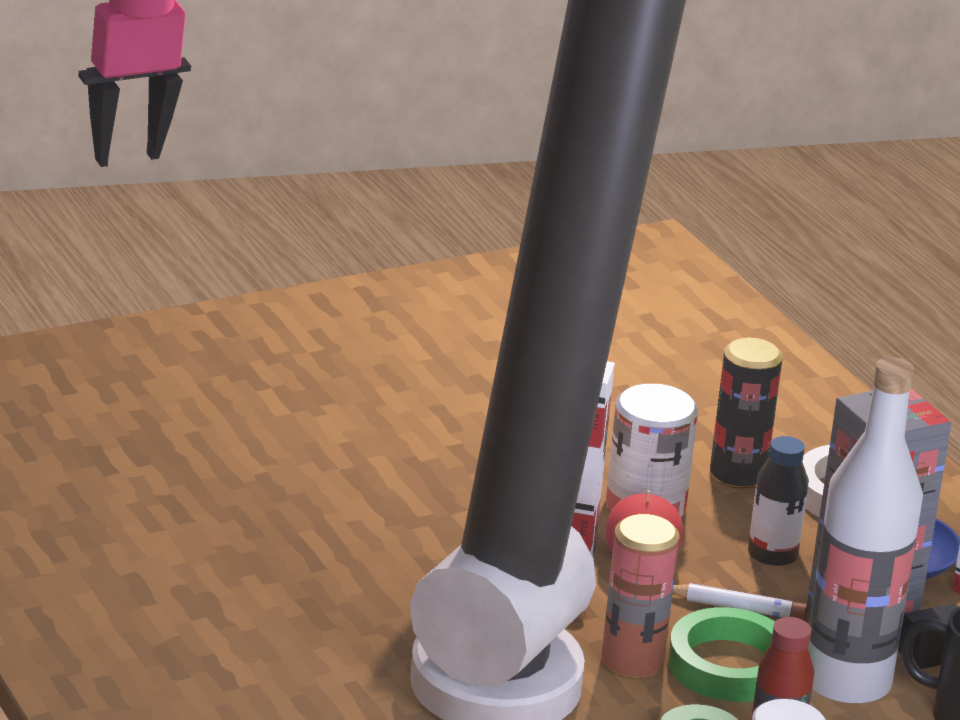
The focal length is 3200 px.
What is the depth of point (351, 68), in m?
5.322
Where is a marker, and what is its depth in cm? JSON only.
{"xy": [741, 601], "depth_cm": 276.2}
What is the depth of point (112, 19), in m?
2.519
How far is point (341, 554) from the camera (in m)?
2.804
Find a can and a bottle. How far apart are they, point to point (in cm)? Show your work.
Can: pixel (639, 596), depth ≈ 262.5 cm
Bottle: pixel (867, 550), depth ≈ 258.9 cm
Difference across the image ≈ 18.7 cm
Depth difference = 262.5 - 258.9 = 3.6 cm
Total distance = √(difference across the image² + depth difference²) = √(18.7² + 3.6²) = 19.0 cm
